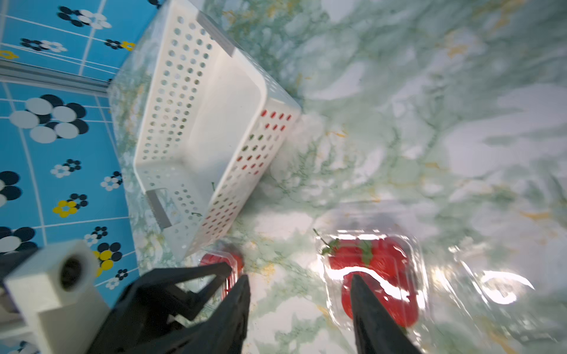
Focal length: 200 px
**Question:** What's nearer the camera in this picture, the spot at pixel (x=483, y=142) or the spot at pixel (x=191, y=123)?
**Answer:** The spot at pixel (x=483, y=142).

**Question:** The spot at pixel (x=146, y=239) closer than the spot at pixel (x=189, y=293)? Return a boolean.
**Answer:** False

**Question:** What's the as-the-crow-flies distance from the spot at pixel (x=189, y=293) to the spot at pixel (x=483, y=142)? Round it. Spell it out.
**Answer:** Thirty-one centimetres.

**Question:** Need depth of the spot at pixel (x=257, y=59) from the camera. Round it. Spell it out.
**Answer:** Twenty-nine centimetres.

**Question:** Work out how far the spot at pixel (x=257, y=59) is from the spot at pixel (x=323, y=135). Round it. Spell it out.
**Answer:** Fifteen centimetres.

